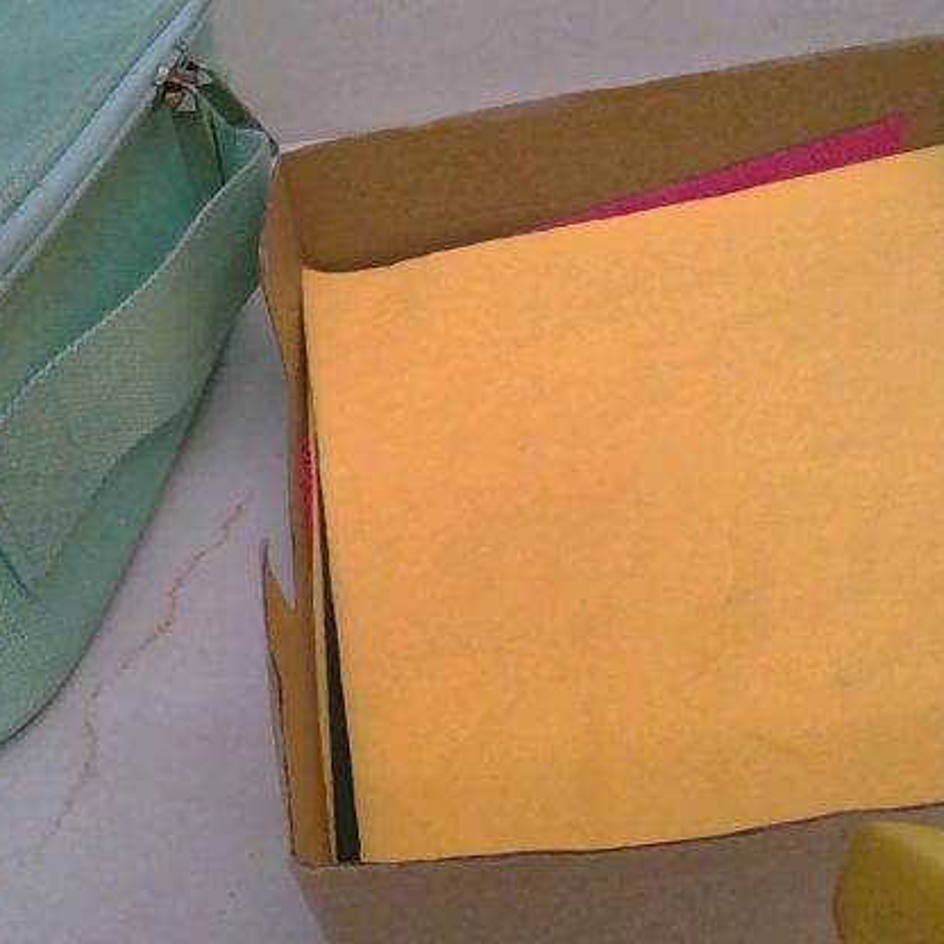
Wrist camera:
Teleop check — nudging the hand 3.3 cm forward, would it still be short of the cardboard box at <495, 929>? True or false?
false
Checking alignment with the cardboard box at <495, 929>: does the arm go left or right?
right
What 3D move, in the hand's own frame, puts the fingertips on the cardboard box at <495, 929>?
right 1.5 cm; down 2.6 cm; forward 1.6 cm
